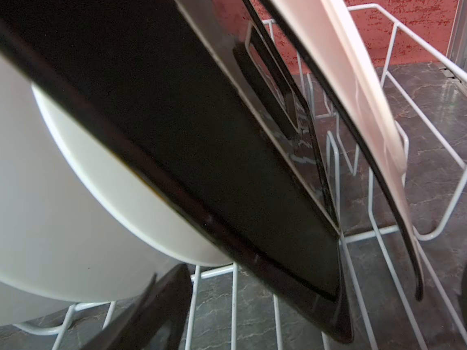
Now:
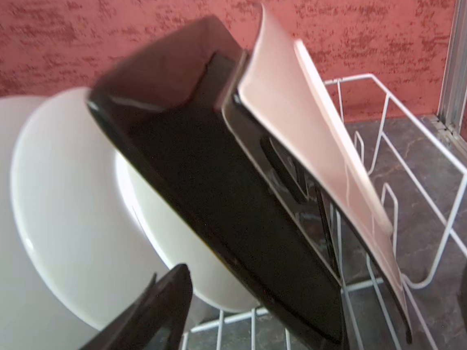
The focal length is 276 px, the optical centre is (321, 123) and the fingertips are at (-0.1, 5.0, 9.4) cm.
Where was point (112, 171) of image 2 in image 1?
[33, 96]
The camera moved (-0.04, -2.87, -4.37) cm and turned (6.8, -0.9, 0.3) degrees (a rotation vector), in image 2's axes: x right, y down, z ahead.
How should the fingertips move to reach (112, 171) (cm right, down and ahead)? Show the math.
In image 1: (33, 96)
Lens distortion: small
Corrected for the turn = (33, 96) rotated by (-6.8, 0.9, -0.3) degrees = (43, 130)
Parallax in x = 43 - 112 = -69 px
Pixels from centre = 43 - 321 = -278 px
Depth = (focal length * move right - pixels from centre * move ahead) / parallax = (276 * (-0.04) - (-278) * (-4.37)) / (-69) = (-11.04 - 1214.86) / (-69) = -1225.9 / (-69) = 17.8 cm
Right of the camera ≈ -13.5 cm
Down from the camera ≈ 2.9 cm
From the fingertips = (right, down, depth) - fingertips = (-13.5, 2.9, 17.8) - (-0.1, 5.0, 9.4) = (-13.4, -2.1, 8.4) cm
Between the fingers? no
